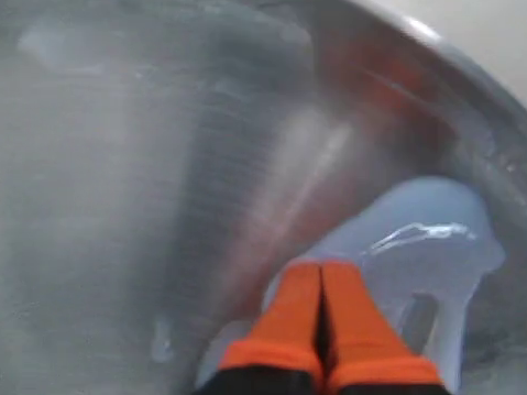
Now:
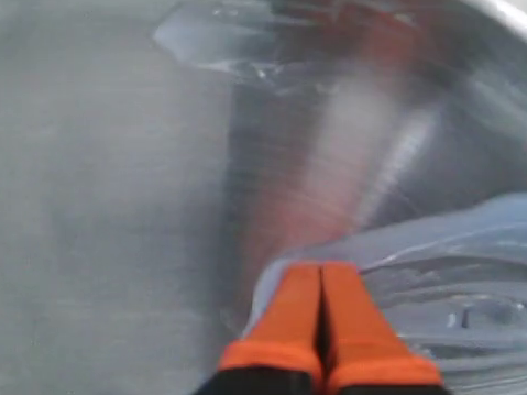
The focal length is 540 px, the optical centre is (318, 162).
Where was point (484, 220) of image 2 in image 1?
[380, 203]
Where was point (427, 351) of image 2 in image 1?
hidden
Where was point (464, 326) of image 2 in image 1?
hidden
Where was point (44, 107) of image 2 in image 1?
out of view
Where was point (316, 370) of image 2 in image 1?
on the gripper
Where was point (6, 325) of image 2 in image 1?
out of view
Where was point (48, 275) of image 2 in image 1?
out of view
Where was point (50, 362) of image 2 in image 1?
out of view
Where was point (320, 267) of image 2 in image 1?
on the gripper
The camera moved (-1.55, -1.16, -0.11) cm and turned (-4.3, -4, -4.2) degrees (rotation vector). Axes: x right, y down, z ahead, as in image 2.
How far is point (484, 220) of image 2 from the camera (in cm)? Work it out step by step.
Match in image 1: (380, 203)
Lens distortion: small
Corrected for the turn = (380, 203) rotated by (4.3, 4, 4.2) degrees = (417, 168)
Parallax in x = 417 - 484 = -67 px
Pixels from centre = 417 - 318 = 99 px
Depth = (focal length * move right - pixels from centre * move ahead) / parallax = (540 * (-1.55) - 99 * (-0.11)) / (-67) = (-837 - (-10.89)) / (-67) = -826.11 / (-67) = 12.3 cm
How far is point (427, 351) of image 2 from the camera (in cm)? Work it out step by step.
Match in image 1: hidden, so can't triangulate
Estimated depth: about 13.0 cm
